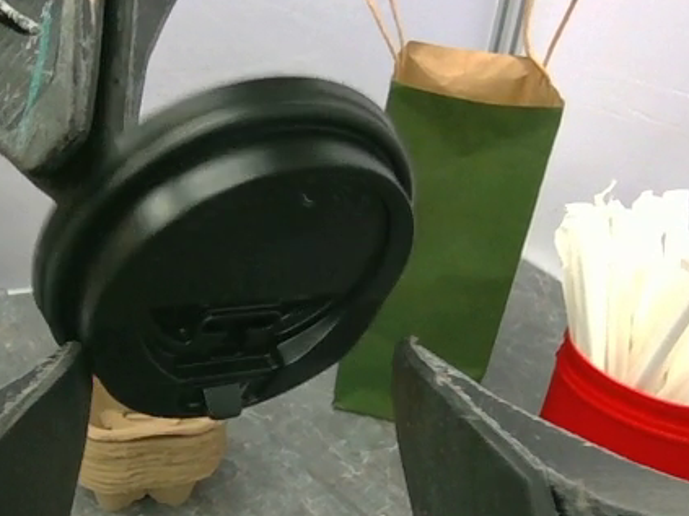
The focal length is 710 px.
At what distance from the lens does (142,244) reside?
12.2 cm

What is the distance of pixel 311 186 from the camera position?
13.1 cm

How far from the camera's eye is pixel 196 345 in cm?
14.8

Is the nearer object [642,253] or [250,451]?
[642,253]

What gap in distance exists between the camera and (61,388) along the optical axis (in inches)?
4.65

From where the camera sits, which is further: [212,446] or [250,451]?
[250,451]

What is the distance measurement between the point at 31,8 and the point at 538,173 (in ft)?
1.289

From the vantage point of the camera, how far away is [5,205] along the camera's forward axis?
2.360 ft

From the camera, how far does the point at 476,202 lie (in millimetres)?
496

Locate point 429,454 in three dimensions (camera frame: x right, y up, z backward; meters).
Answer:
(0.014, -0.033, -0.121)

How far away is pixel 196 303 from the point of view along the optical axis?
14.0cm

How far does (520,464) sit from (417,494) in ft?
0.155

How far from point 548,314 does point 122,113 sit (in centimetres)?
71.5

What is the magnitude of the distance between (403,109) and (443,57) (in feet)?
0.257

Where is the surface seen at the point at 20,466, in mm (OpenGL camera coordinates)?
(-47, -30, -96)

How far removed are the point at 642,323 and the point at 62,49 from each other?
1.166 ft

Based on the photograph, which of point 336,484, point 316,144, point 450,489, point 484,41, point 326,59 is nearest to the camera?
point 450,489

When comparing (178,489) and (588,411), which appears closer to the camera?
(588,411)

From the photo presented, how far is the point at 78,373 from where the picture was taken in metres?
0.130

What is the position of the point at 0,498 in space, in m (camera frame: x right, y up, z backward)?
(-0.046, -0.032, -0.088)

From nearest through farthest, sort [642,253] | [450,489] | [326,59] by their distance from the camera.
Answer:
1. [450,489]
2. [642,253]
3. [326,59]

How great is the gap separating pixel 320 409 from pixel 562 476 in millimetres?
515

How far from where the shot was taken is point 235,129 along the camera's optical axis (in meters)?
0.125
